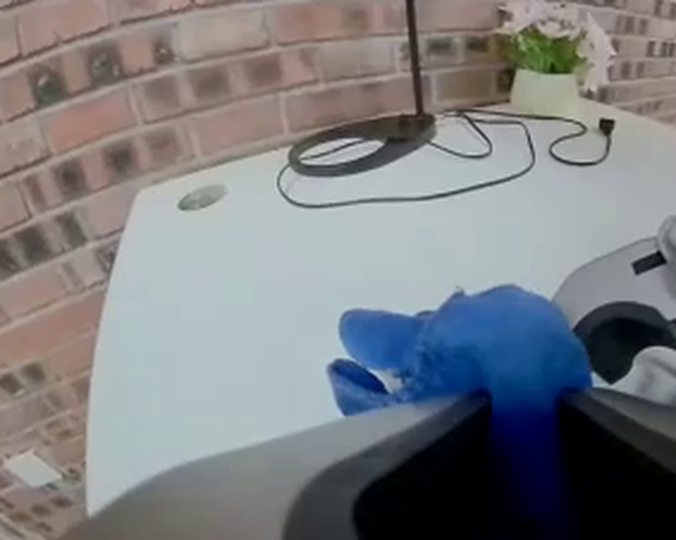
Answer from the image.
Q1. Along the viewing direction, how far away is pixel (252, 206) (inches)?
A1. 15.8

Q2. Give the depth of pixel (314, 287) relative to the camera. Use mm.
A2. 282

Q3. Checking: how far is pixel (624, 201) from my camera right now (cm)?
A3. 27.0

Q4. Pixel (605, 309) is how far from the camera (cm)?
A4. 11.1

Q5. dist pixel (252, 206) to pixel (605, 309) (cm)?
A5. 35.6

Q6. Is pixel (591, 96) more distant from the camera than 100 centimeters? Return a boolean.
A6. False

